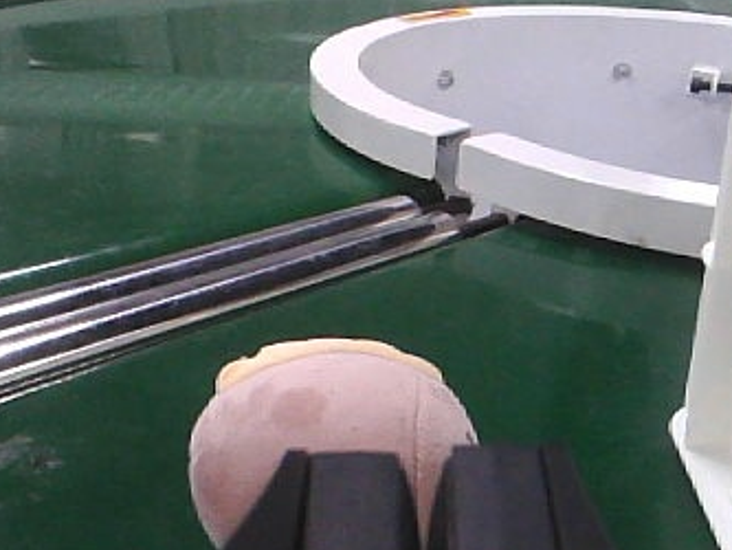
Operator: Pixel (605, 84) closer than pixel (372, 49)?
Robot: no
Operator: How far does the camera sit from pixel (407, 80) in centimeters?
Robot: 102.9 centimeters
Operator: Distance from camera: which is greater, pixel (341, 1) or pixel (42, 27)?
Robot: pixel (341, 1)
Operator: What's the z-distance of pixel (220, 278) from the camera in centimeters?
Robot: 58.6 centimeters
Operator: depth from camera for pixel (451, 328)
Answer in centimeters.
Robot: 53.6 centimeters
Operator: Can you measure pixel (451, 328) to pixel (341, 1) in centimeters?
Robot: 92.6 centimeters
